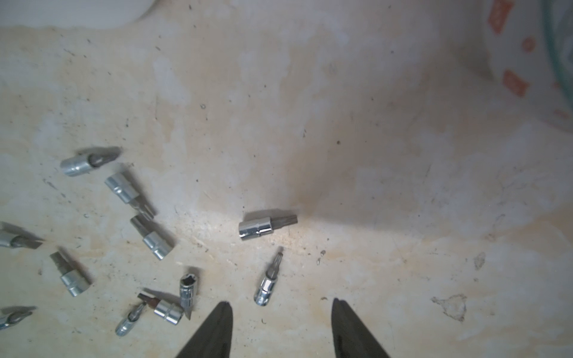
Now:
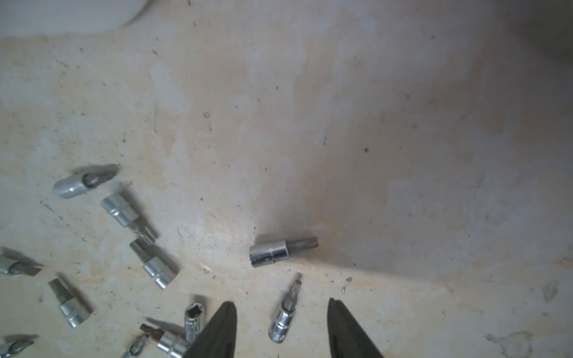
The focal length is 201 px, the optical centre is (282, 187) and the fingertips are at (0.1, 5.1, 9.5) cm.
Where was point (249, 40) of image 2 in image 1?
[242, 43]
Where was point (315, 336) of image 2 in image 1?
[294, 302]
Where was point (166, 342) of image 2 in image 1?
[161, 308]
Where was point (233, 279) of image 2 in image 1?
[223, 252]
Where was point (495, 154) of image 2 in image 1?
[439, 150]
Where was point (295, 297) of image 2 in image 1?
[277, 266]
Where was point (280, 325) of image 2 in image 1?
[264, 290]
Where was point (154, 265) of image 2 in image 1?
[152, 239]
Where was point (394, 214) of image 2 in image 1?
[360, 197]
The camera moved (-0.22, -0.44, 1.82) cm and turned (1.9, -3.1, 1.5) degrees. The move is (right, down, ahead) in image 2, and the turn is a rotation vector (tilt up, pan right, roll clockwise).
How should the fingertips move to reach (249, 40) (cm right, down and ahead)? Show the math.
Same point in image 1: (242, 43)
Lens distortion: small, but non-square pixels can throw off triangulation
Estimated depth ≈ 8.9 cm
Right of the camera ≈ -1.5 cm
Down from the camera ≈ -6.1 cm
From the fingertips = (right, down, depth) - fingertips = (-1.5, -6.1, 8.9) - (0.1, 5.1, 9.5) = (-1.6, -11.2, -0.6) cm
Is that point where the fingertips would close? no
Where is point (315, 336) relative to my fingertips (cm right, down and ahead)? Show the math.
Same point in image 1: (294, 302)
Lens distortion: small
Corrected for the turn = (294, 302) rotated by (-1.9, 3.1, -1.5) degrees = (308, 311)
Parallax in y = 311 - 336 = -25 px
Pixels from centre = 311 - 187 = 124 px
Depth = (focal length × move down - pixels from centre × move ahead) / parallax = (201 × (-0.44) - 124 × 1.82) / (-25) = (-88.44 - 225.68) / (-25) = -314.12 / (-25) = 12.6 cm
Right of the camera ≈ 2.1 cm
Down from the camera ≈ 8.8 cm
From the fingertips = (right, down, depth) - fingertips = (2.1, 8.8, 12.6) - (0.1, 5.1, 9.5) = (2.0, 3.7, 3.1) cm
Is that point where the fingertips would close? no
